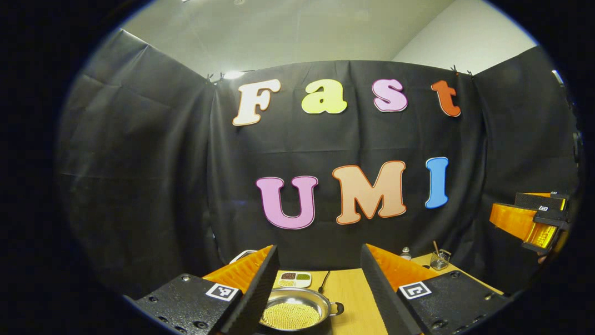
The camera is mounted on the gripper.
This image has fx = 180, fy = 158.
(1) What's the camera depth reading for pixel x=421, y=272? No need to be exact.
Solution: 7 cm
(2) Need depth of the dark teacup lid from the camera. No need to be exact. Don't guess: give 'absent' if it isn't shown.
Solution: absent
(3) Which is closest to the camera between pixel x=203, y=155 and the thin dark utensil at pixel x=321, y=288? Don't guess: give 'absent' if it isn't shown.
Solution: the thin dark utensil at pixel x=321, y=288
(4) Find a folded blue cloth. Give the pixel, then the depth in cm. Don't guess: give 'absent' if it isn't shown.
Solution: absent
